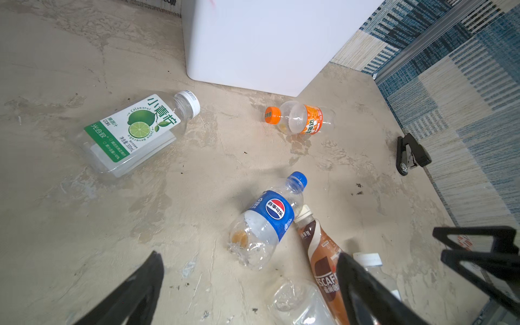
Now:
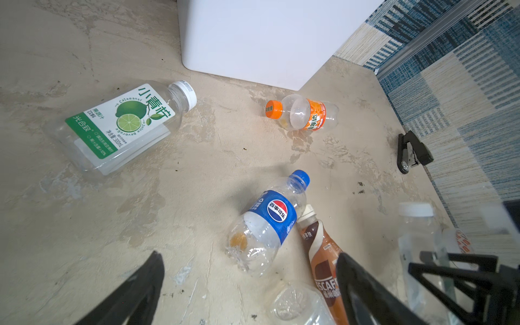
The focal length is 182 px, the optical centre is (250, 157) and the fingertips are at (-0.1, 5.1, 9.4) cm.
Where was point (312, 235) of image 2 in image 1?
[310, 234]
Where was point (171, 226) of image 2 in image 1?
[177, 224]
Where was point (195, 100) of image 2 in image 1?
[198, 108]
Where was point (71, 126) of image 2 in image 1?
[89, 134]
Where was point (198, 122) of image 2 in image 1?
[201, 128]
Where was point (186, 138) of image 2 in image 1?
[190, 143]
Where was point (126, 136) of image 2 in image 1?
[137, 142]
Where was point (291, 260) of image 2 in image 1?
[290, 257]
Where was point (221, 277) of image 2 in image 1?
[224, 272]
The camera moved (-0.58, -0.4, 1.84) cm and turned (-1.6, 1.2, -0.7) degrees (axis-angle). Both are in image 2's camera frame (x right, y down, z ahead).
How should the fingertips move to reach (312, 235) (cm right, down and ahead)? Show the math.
Same point in image 1: (310, 234)
Lens distortion: small
With the camera's turn undone = (310, 234) rotated by (1.6, -1.2, 0.7) degrees = (304, 228)
Parallax in x = 304 - 312 = -8 px, too small to triangulate
Estimated depth ≈ 26.5 cm
Right of the camera ≈ 9.2 cm
Down from the camera ≈ 10.7 cm
From the fingertips = (right, down, depth) - fingertips = (9.2, 10.7, 26.5) - (-0.1, 5.1, 9.4) = (9.3, 5.6, 17.1) cm
Between the fingers? no
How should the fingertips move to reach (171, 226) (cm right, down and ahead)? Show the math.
Same point in image 1: (177, 224)
Lens distortion: small
With the camera's turn undone = (177, 224) rotated by (1.6, -1.2, 0.7) degrees = (172, 218)
Parallax in y = 218 - 226 = -8 px, too small to triangulate
Estimated depth ≈ 21.9 cm
Right of the camera ≈ -9.4 cm
Down from the camera ≈ 7.8 cm
From the fingertips = (right, down, depth) - fingertips = (-9.4, 7.8, 21.9) - (-0.1, 5.1, 9.4) = (-9.3, 2.7, 12.5) cm
Between the fingers? no
